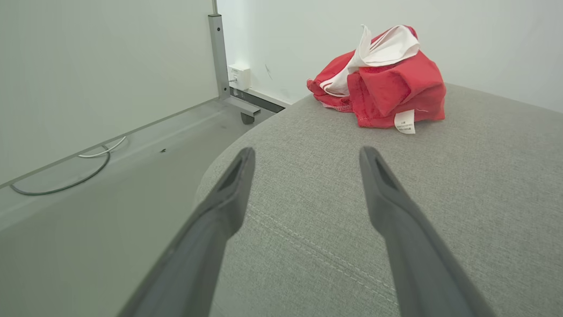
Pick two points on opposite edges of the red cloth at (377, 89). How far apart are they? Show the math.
True size: about 19.2 cm
Endpoints: (309, 90), (445, 89)
Size in the image = sqrt((445 - 309)^2 + (90 - 89)^2) = 136 px
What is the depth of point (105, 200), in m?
0.655
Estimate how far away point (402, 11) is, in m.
0.672
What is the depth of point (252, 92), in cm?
108.3
